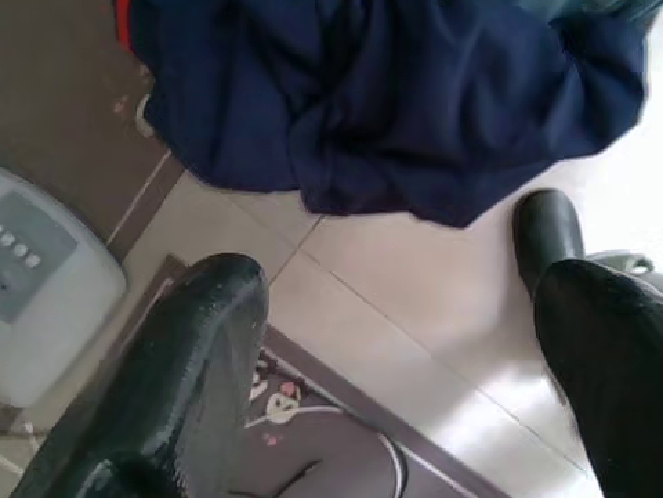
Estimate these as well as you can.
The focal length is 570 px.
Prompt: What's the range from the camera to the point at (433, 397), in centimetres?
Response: 67.8 centimetres

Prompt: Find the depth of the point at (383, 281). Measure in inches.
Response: 26.2 inches

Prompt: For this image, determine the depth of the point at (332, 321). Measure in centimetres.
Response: 68.4 centimetres

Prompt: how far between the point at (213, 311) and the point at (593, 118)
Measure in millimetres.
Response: 292 millimetres

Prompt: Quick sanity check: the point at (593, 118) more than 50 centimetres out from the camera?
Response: no

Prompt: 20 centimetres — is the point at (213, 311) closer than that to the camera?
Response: yes

